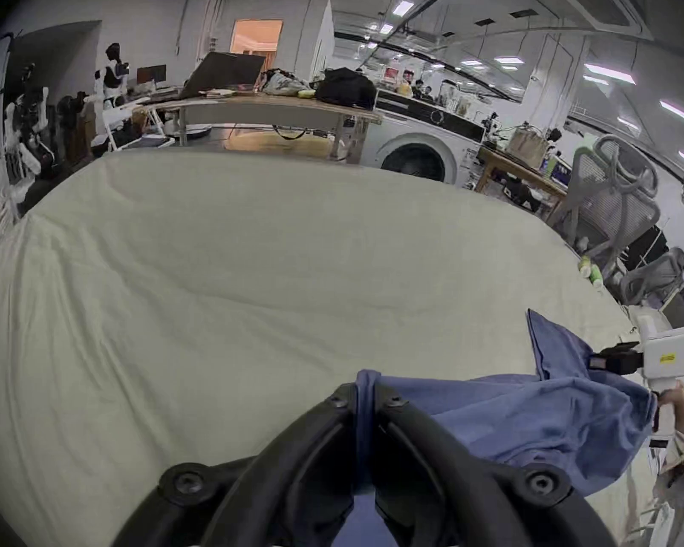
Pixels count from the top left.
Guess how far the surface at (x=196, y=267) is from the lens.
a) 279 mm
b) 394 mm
a) 279 mm
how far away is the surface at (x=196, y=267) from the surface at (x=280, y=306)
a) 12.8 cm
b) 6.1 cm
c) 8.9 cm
a) 12.8 cm
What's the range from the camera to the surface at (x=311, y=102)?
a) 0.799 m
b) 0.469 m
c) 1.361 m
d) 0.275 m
a) 0.799 m
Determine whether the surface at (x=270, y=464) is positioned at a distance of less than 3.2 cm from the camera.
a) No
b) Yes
a) No
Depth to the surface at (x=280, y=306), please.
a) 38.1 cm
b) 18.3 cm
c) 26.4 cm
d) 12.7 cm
c) 26.4 cm
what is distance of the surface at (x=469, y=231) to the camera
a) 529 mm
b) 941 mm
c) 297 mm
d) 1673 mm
a) 529 mm
